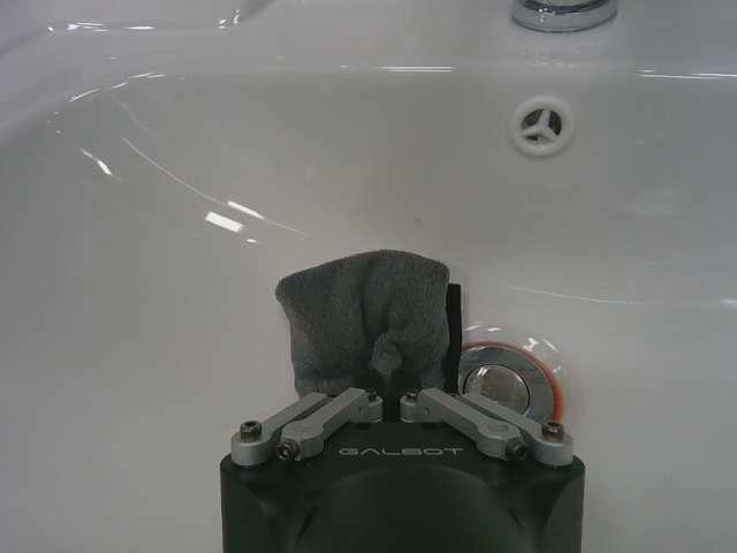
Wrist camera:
What's the depth to the chrome drain at (503, 384)? The camera is 22.9 cm from the chrome drain at (503, 384).
What's the depth to pixel (628, 305)? The camera is 22.9 cm from pixel (628, 305).
What's the depth to pixel (608, 379)? The camera is 22.4 cm from pixel (608, 379).
What's the depth to pixel (305, 207)? The camera is 26.4 cm from pixel (305, 207).
What's the depth to pixel (481, 188)? The camera is 22.6 cm from pixel (481, 188).
What's the depth to pixel (133, 58)? The camera is 26.5 cm from pixel (133, 58).
Let me know the depth of pixel (128, 17). Roughly 28.8 cm.
Camera-to-pixel (688, 440) range? It's 20.4 cm away.
